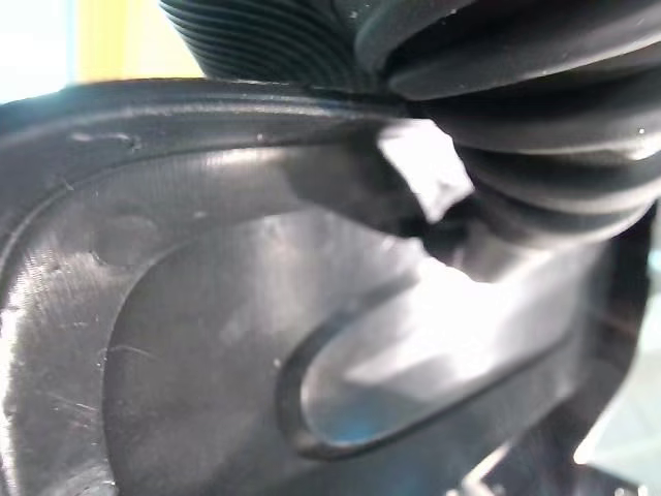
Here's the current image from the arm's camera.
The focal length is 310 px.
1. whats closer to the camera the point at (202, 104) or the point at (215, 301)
the point at (202, 104)
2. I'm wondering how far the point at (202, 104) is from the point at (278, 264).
47 mm
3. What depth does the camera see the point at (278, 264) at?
85 mm
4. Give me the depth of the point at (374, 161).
82 mm
